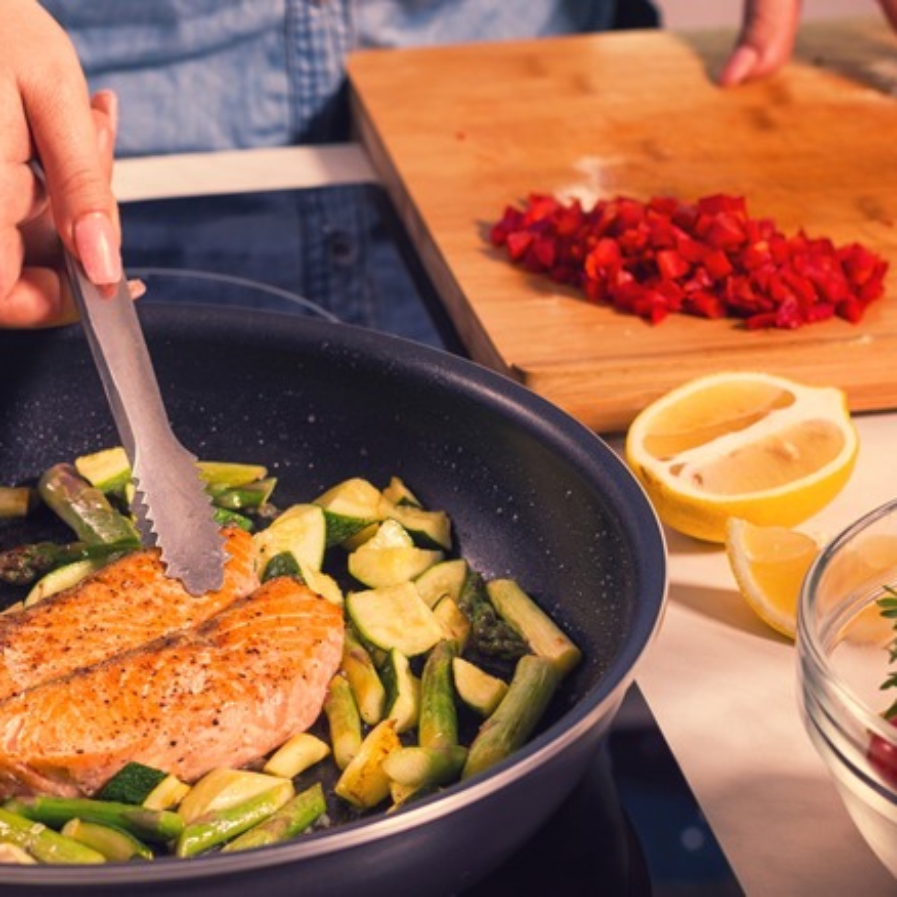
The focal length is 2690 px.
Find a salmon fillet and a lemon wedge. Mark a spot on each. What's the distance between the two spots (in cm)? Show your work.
Salmon fillet: pixel (23, 648), depth: about 78.3 cm
Lemon wedge: pixel (742, 451), depth: about 85.9 cm
Difference across the image: about 22.8 cm
Depth difference = 85.9 - 78.3 = 7.6 cm
Straight-line distance = sqrt(difference across the image^2 + depth difference^2) = sqrt(22.8^2 + 7.6^2) = 24.0 cm
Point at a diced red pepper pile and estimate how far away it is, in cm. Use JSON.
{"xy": [691, 259], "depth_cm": 95.7}
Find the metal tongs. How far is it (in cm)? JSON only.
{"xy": [150, 441], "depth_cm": 79.3}
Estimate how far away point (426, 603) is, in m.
0.816
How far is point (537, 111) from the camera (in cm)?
115.0
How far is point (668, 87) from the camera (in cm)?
117.9
